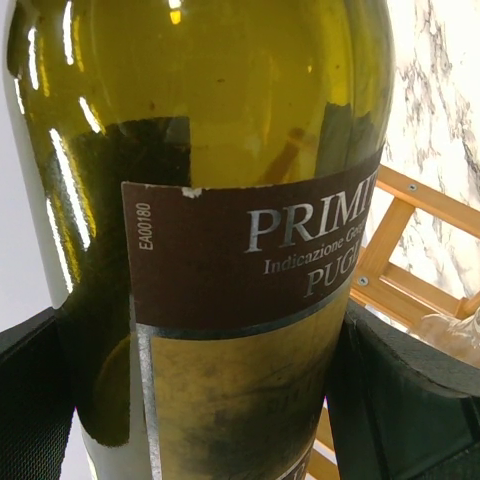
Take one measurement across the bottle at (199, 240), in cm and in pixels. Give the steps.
Physical size ≈ 5.9 cm
Edge pixels: (39, 240), (359, 240)
Apparent size = 359 - 39 = 320 px
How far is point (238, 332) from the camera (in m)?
0.07
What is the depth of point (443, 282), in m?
0.49
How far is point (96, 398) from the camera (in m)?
0.09
